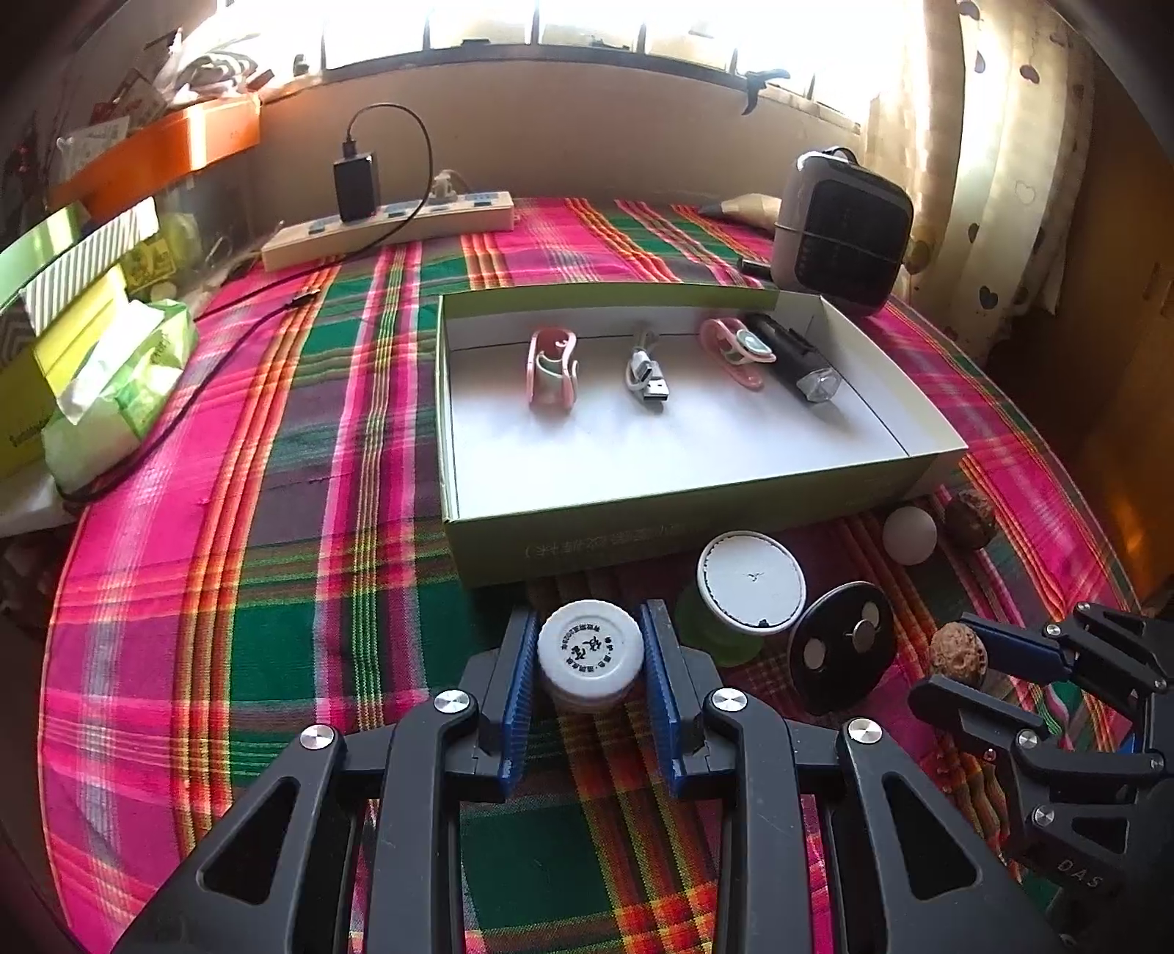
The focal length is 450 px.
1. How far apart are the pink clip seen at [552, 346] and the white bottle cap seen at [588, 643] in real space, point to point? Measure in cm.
Roughly 15.1 cm.
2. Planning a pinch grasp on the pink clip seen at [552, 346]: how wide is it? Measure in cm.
I'd say 2.3 cm.
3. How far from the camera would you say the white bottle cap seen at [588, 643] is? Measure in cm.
Its depth is about 10.8 cm.
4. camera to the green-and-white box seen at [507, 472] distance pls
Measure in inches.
6.9 in or so.
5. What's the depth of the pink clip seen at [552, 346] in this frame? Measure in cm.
It's roughly 21.0 cm from the lens.
